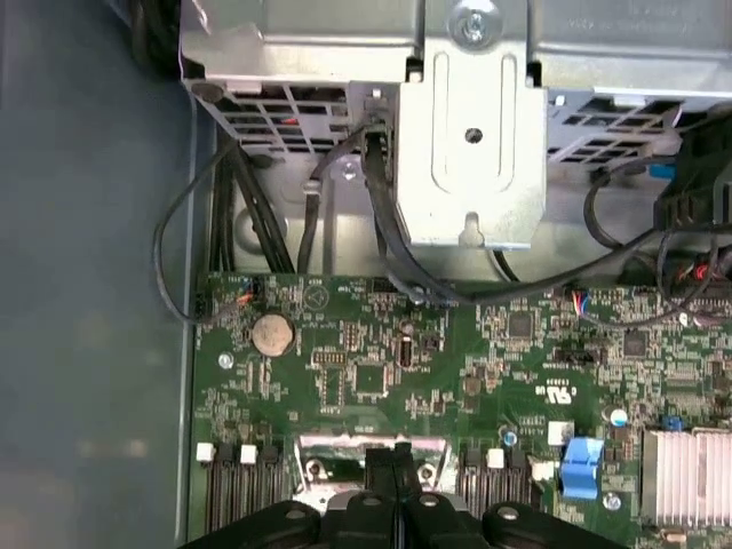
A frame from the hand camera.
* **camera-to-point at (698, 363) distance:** 8.9 inches.
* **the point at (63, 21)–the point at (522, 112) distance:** 5.4 inches.
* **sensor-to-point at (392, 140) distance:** 6.4 inches.
